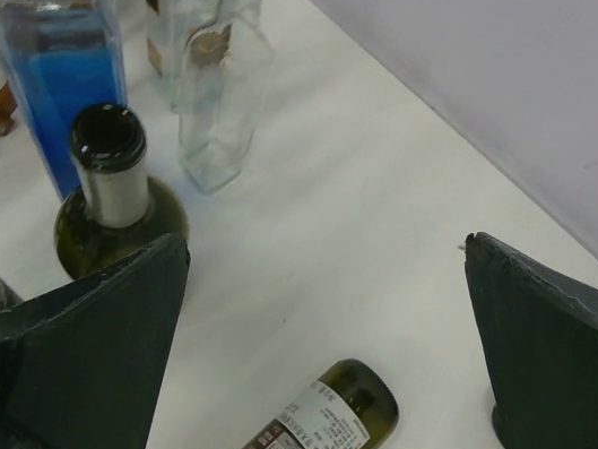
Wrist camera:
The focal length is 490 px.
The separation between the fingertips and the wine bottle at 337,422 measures twenty-eight centimetres.
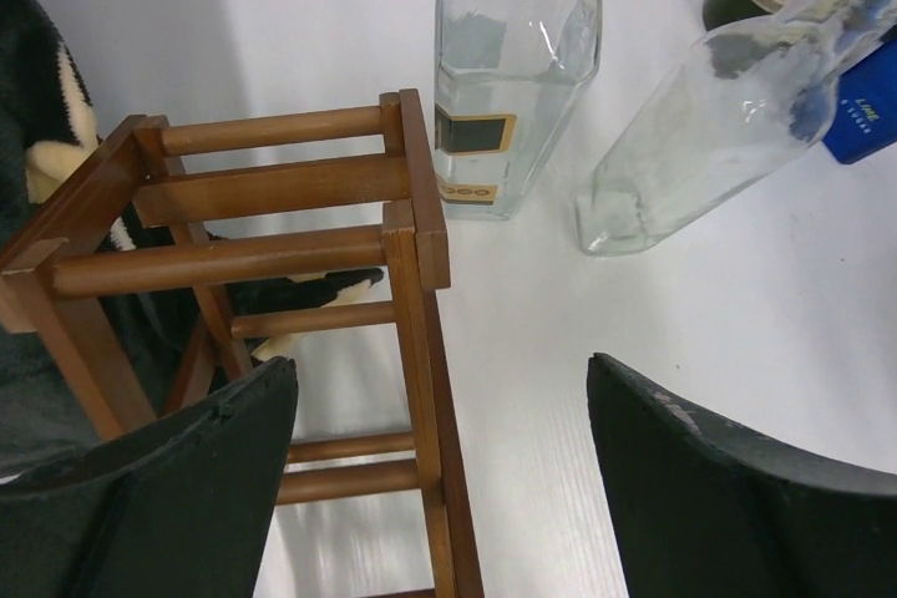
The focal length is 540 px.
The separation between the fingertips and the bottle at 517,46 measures thirteen centimetres.
